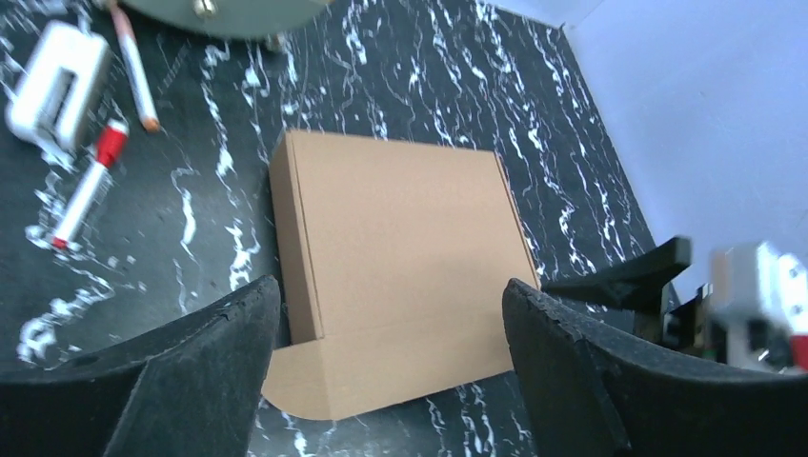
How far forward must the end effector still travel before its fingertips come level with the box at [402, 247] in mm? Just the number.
147
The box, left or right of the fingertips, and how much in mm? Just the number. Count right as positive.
8
